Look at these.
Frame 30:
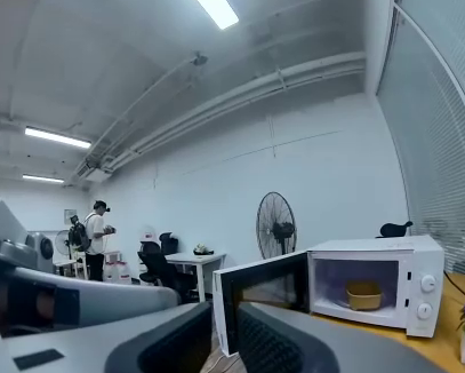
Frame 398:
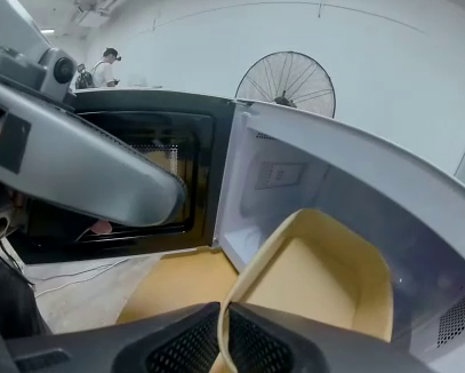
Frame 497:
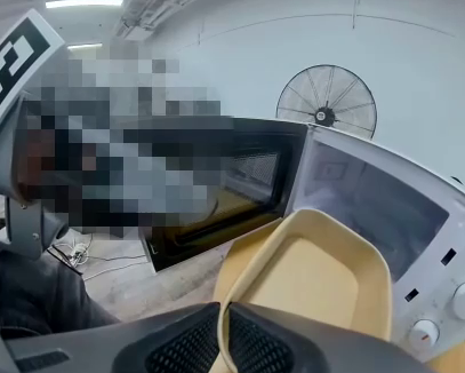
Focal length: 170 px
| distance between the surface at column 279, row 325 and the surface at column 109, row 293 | 120.8 centimeters |
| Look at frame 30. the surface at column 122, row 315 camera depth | 6.9 centimeters |
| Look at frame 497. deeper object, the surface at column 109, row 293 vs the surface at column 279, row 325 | the surface at column 109, row 293 |
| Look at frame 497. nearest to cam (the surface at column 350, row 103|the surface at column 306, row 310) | the surface at column 306, row 310 |
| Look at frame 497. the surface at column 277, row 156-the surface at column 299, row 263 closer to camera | the surface at column 299, row 263 |
